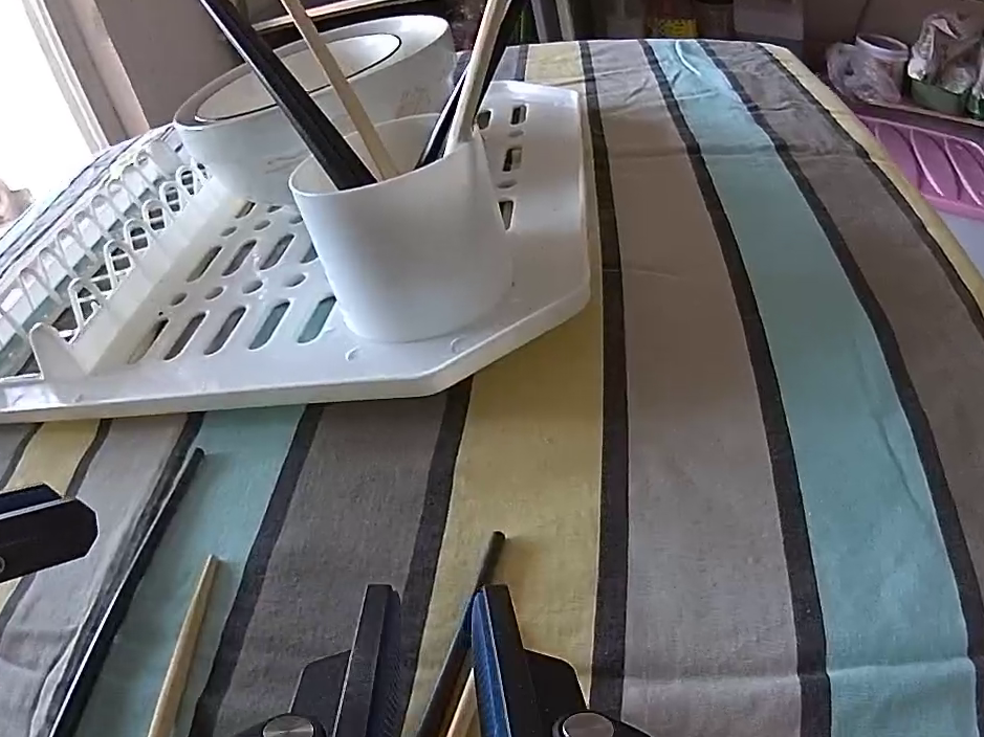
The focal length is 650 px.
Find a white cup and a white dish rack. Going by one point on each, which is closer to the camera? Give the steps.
White cup: pixel (414, 250), depth: about 19.8 cm
White dish rack: pixel (175, 292), depth: about 30.7 cm
Comparison: 19.8 < 30.7
Closer to the camera: white cup
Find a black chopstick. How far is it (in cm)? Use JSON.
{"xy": [321, 136], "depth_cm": 21.8}
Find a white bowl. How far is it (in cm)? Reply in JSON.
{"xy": [396, 61], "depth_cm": 25.2}
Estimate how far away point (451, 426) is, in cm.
21.0
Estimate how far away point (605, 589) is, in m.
0.160
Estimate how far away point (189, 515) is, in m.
0.209
